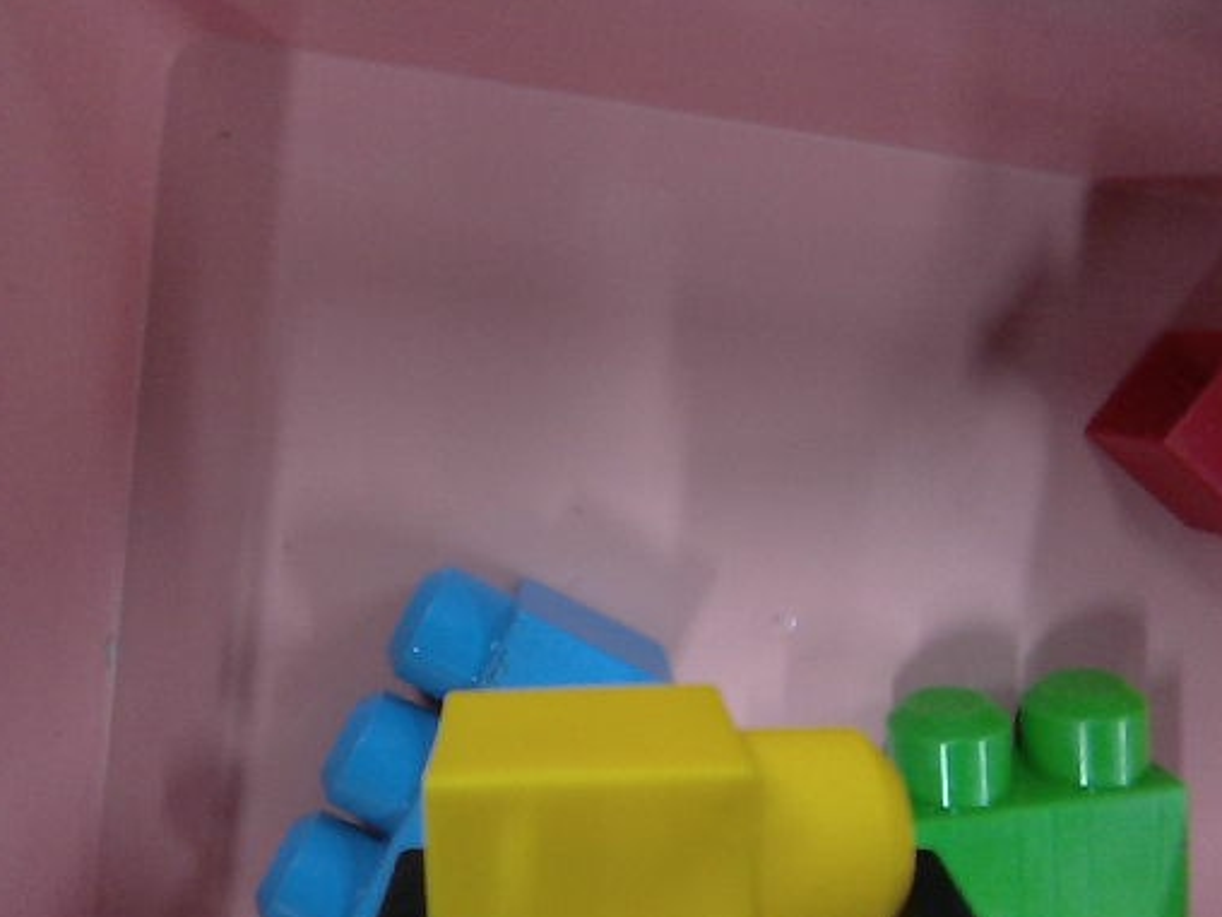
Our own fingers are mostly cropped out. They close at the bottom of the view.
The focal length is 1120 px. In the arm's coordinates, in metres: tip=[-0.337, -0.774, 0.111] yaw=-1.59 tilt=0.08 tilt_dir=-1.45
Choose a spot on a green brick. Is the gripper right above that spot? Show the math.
Green brick: at (1054, 821)
Spot straight below the gripper: (679, 895)
Gap right in the image: about 0.091 m
Gap up in the image: about -0.023 m, after correcting for the viewing angle (in raw pixels, the point is above the landing spot)
Image right, in the arm's axes = (cos(yaw), sin(yaw)) = (cos(-1.59), sin(-1.59)) = (-0.019, -1.000)
Image up, in the arm's axes = (-sin(yaw), cos(yaw)) = (1.000, -0.019)
Move = gap right * image right + gap up * image up = 0.091 * (-0.019, -1.000) + (-0.023) * (1.000, -0.019) = (-0.025, -0.091) m
Target = tip + move = (-0.337, -0.774) + (-0.025, -0.091) = (-0.362, -0.865) m
Distance to move = sqrt((-0.025)^2 + (-0.091)^2) = 0.094 m
Lined up (within 0.02 m)? 0.094 >= 0.02, so no
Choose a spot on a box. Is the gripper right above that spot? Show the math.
Box: at (696, 273)
Spot straight below the gripper: (679, 895)
Gap right in the image: about 0.019 m
Gap up in the image: about 0.097 m
Image right, in the arm's axes = (cos(yaw), sin(yaw)) = (cos(-1.59), sin(-1.59)) = (-0.019, -1.000)
Image up, in the arm's axes = (-sin(yaw), cos(yaw)) = (1.000, -0.019)
Move = gap right * image right + gap up * image up = 0.019 * (-0.019, -1.000) + 0.097 * (1.000, -0.019) = (0.097, -0.021) m
Target = tip + move = (-0.337, -0.774) + (0.097, -0.021) = (-0.240, -0.795) m
Distance to move = sqrt(0.097^2 + (-0.021)^2) = 0.099 m
Lined up (within 0.02 m)? 0.099 >= 0.02, so no
